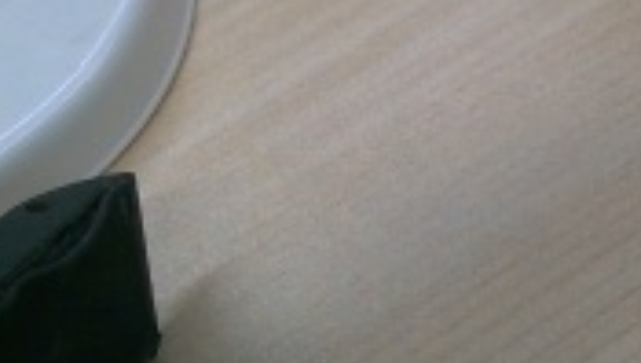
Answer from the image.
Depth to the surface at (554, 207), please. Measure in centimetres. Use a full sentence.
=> The surface at (554, 207) is at a depth of 10.3 centimeters.
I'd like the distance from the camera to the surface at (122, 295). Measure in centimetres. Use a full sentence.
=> The image puts the surface at (122, 295) at a depth of 8.4 centimeters.
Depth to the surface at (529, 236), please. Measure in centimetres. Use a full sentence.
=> Seen from the camera, the surface at (529, 236) lies at a depth of 10.2 centimeters.
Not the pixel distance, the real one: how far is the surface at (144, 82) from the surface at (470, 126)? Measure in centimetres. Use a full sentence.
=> Measured in 3D, the distance from the surface at (144, 82) to the surface at (470, 126) is 4.5 centimeters.
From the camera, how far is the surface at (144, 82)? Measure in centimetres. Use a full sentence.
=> Measured from the camera, the surface at (144, 82) is 11.5 centimeters away.
